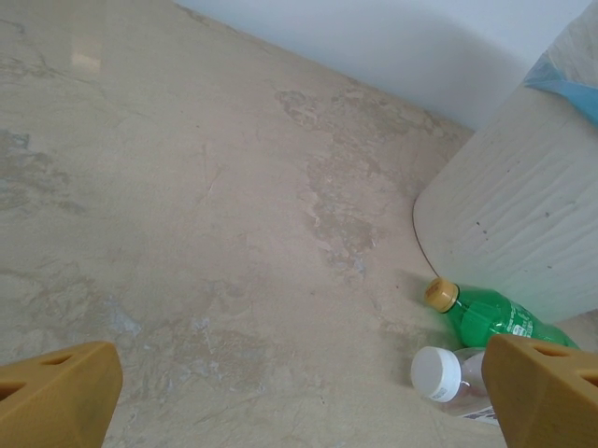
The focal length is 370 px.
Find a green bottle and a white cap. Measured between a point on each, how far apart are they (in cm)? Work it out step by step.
Green bottle: at (480, 313), depth ≈ 34.1 cm
White cap: at (434, 366), depth ≈ 28.2 cm
Difference across the image ≈ 7.1 cm
Depth difference = 34.1 − 28.2 = 5.9 cm
Total distance = √(difference across the image² + depth difference²) = √(7.1² + 5.9²) = 9.2 cm
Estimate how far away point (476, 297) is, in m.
0.351
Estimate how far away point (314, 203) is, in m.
0.403
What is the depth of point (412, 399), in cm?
30.7
